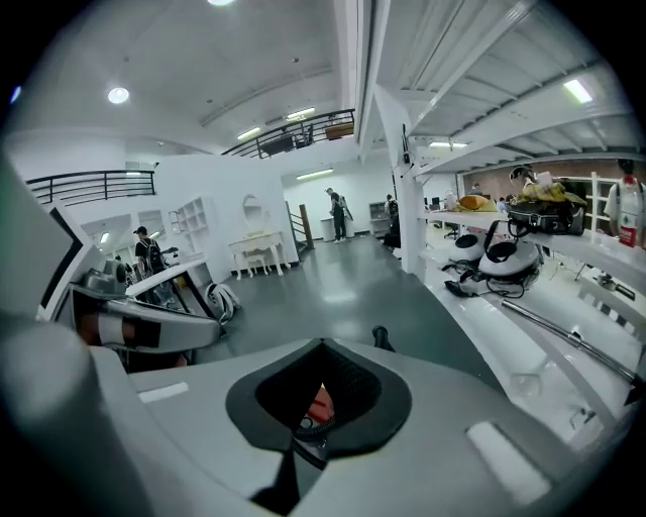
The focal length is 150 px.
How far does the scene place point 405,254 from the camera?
69.97 inches

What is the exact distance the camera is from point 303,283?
2184 mm

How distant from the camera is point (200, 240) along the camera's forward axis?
2.958 m

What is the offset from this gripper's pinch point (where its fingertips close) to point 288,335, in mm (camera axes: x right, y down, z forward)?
(-287, 562, 1092)

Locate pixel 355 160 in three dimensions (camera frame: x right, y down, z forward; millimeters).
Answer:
(1083, -3404, 4459)

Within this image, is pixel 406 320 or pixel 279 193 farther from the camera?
pixel 279 193

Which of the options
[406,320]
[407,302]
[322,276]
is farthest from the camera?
[322,276]

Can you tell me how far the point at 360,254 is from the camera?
2.956 metres

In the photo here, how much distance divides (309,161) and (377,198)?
8.181 feet

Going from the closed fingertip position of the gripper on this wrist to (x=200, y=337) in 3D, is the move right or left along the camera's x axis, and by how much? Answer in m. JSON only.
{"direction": "left", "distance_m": 0.099}

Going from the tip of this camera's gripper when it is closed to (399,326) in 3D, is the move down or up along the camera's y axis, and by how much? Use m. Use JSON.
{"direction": "down", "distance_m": 0.429}

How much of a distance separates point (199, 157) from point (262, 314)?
3.803 metres

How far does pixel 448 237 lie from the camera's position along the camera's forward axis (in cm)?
382.9

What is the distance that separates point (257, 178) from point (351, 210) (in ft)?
10.730

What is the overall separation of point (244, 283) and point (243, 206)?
5.033 feet

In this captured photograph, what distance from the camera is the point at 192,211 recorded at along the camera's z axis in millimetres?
2781

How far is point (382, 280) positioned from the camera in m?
1.792

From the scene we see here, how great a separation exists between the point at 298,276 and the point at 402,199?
1870mm

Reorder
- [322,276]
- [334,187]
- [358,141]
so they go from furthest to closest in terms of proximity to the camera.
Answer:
[334,187] > [358,141] > [322,276]

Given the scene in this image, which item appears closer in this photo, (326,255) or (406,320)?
(406,320)

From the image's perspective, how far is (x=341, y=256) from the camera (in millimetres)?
3095

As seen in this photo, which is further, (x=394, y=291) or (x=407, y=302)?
(x=394, y=291)

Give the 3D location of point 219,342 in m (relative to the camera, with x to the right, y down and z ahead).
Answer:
(-0.977, 0.757, 1.185)

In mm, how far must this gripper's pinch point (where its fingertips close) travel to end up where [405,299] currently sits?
1482

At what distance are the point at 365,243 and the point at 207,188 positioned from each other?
3.963 metres

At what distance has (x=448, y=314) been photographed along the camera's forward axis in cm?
97.9

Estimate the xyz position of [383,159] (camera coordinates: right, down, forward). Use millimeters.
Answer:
(1994, -3452, 4332)
